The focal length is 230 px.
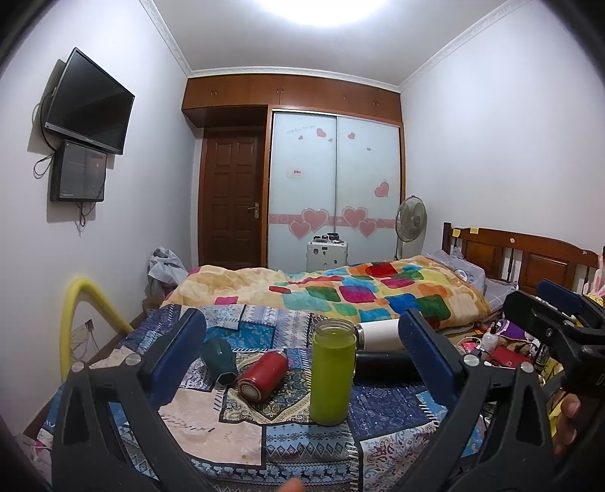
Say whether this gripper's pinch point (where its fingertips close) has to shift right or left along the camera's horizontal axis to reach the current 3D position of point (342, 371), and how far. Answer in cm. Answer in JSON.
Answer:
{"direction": "right", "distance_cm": 5.4}

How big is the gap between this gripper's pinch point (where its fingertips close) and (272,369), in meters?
0.332

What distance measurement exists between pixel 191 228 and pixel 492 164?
329.7 cm

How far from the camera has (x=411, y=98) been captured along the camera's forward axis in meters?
2.072

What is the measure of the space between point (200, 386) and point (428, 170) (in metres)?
2.389

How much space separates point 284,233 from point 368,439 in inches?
87.21

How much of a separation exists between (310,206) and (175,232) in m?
1.526

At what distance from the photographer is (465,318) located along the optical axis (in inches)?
34.50

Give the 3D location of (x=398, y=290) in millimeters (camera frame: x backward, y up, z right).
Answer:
(-1077, -232, 478)

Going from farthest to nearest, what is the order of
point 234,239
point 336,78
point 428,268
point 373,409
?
point 234,239 → point 336,78 → point 428,268 → point 373,409

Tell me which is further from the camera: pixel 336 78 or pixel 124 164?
pixel 336 78

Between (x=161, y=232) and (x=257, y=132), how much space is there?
1775mm

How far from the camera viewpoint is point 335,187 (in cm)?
239.5

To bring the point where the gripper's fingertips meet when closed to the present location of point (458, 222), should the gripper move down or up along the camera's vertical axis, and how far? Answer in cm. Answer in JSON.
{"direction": "up", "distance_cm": 21.2}

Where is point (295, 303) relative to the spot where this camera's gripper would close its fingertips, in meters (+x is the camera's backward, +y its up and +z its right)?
(-0.716, -0.187, -0.026)

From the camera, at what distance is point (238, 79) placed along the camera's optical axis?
6.799 feet

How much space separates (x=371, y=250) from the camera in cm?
249.6

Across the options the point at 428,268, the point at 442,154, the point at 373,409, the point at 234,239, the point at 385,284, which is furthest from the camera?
the point at 234,239

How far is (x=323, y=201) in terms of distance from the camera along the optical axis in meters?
2.404

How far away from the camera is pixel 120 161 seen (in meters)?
1.176

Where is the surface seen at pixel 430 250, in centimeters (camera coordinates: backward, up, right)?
(-199.6, -6.5, 122.7)

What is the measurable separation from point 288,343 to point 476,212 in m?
1.602

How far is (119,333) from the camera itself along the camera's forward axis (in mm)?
1126

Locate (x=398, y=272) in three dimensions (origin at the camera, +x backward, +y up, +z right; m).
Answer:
(-1.293, -0.170, 0.568)

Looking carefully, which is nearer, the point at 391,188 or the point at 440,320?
the point at 440,320

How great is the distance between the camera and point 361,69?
6.521 feet

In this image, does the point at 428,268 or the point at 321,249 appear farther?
the point at 321,249
